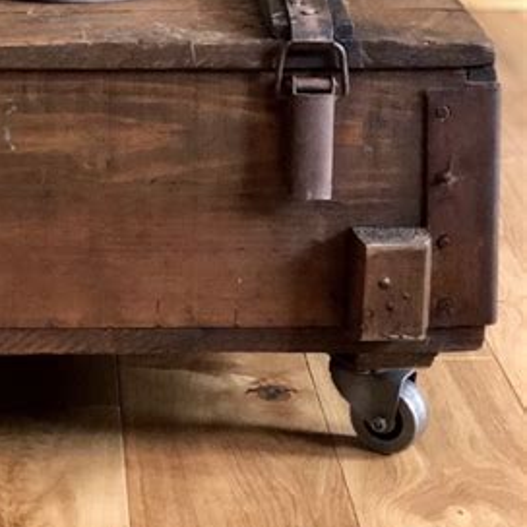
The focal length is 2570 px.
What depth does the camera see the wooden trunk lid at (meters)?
about 1.65 metres
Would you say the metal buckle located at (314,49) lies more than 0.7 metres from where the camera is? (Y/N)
Y
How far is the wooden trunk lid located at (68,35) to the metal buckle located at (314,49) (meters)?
about 0.16 metres
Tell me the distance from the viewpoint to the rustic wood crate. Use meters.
about 1.67 metres
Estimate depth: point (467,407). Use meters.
about 1.82 metres
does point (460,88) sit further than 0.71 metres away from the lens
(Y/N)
Y
